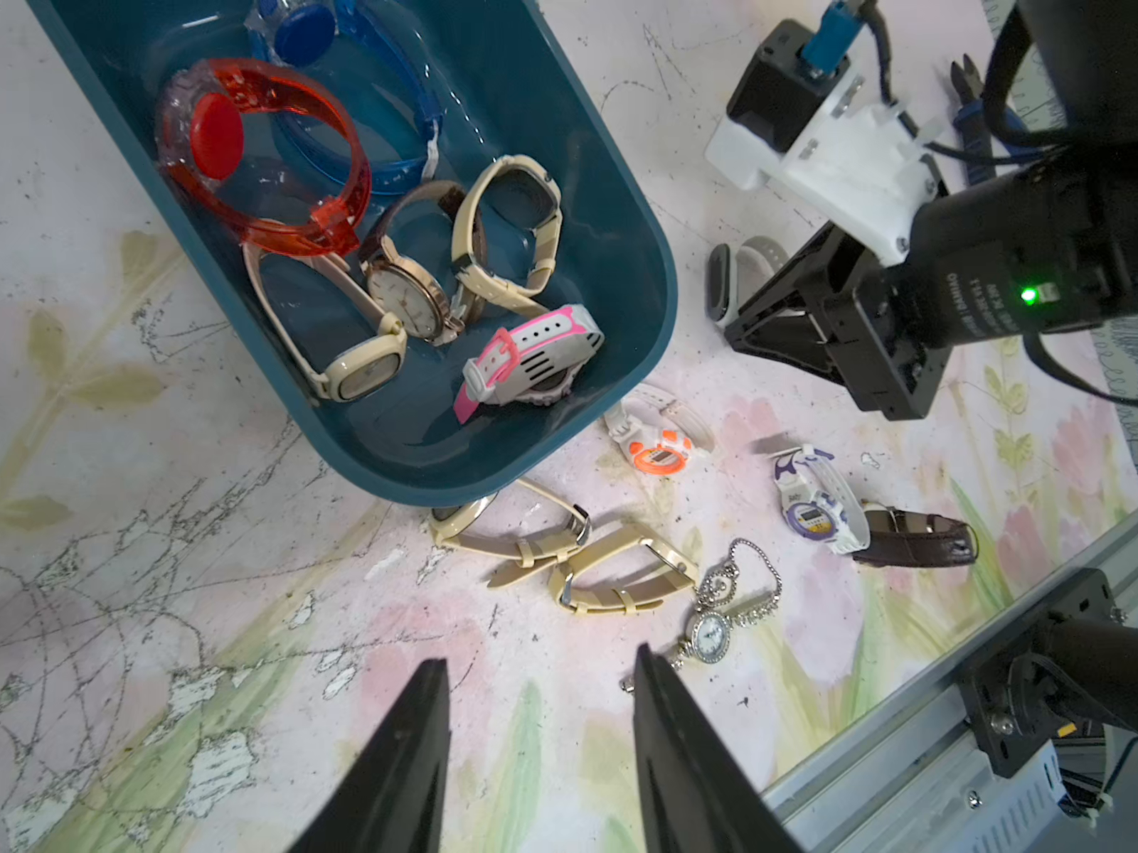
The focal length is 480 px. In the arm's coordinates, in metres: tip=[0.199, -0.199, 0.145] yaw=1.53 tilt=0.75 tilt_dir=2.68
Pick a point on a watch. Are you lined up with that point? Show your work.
Watch: pixel (720, 285)
Spot straight below the gripper: (437, 594)
Gap right in the image ≈ 0.159 m
Gap up in the image ≈ 0.161 m
Image right, in the arm's axes = (cos(yaw), sin(yaw)) = (cos(1.53), sin(1.53)) = (0.041, 0.999)
Image up, in the arm's axes = (-sin(yaw), cos(yaw)) = (-0.999, 0.041)
Move = gap right * image right + gap up * image up = 0.159 * (0.041, 0.999) + 0.161 * (-0.999, 0.041) = (-0.154, 0.165) m
Target = tip + move = (0.199, -0.199) + (-0.154, 0.165) = (0.045, -0.034) m
Distance to move = sqrt((-0.154)^2 + 0.165^2) = 0.226 m
Lined up (within 0.02 m)? 0.226 >= 0.02, so no
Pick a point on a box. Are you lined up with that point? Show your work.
Box: pixel (667, 296)
Spot straight below the gripper: (437, 594)
Gap right in the image ≈ 0.084 m
Gap up in the image ≈ 0.121 m
Image right, in the arm's axes = (cos(yaw), sin(yaw)) = (cos(1.53), sin(1.53)) = (0.041, 0.999)
Image up, in the arm's axes = (-sin(yaw), cos(yaw)) = (-0.999, 0.041)
Move = gap right * image right + gap up * image up = 0.084 * (0.041, 0.999) + 0.121 * (-0.999, 0.041) = (-0.117, 0.089) m
Target = tip + move = (0.199, -0.199) + (-0.117, 0.089) = (0.082, -0.110) m
Distance to move = sqrt((-0.117)^2 + 0.089^2) = 0.147 m
Lined up (within 0.02 m)? 0.147 >= 0.02, so no
